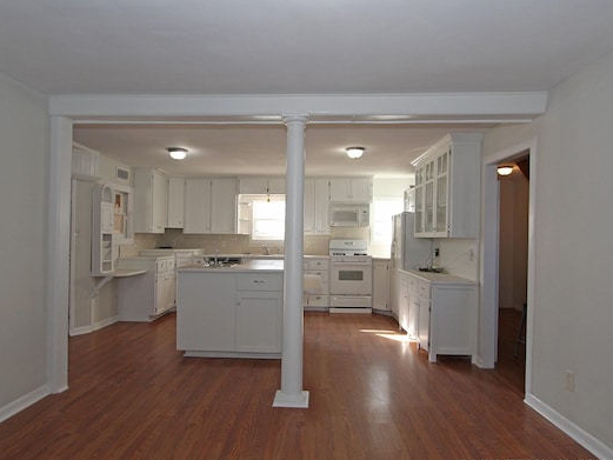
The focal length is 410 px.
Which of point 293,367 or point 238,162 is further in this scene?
point 238,162

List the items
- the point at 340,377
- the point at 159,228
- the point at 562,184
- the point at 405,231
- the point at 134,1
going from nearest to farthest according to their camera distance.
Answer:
1. the point at 134,1
2. the point at 562,184
3. the point at 340,377
4. the point at 405,231
5. the point at 159,228

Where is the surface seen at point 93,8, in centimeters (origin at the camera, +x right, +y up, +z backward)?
(-103, 107, -196)

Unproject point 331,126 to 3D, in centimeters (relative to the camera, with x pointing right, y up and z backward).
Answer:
(23, 96, -383)

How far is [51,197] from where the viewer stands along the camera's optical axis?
10.7 ft

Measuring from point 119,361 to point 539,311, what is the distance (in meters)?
3.84

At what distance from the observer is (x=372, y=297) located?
6.83 meters

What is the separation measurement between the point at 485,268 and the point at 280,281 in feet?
6.79

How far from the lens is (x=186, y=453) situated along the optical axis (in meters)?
2.43

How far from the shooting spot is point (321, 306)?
697 cm

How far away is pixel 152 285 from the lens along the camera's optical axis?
5921 mm

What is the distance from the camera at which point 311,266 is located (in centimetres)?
694

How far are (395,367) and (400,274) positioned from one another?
5.83 feet

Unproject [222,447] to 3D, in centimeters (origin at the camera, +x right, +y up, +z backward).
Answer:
(-51, -133, -251)

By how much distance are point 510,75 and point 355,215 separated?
4446mm

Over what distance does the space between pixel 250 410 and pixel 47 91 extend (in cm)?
289

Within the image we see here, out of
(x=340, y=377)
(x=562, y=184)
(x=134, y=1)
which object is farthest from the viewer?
(x=340, y=377)

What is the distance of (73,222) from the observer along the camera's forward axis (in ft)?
16.7

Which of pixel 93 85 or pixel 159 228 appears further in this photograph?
pixel 159 228

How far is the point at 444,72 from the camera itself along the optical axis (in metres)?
2.76

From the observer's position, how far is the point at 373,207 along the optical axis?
7.54m

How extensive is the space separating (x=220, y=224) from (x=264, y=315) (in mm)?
3435
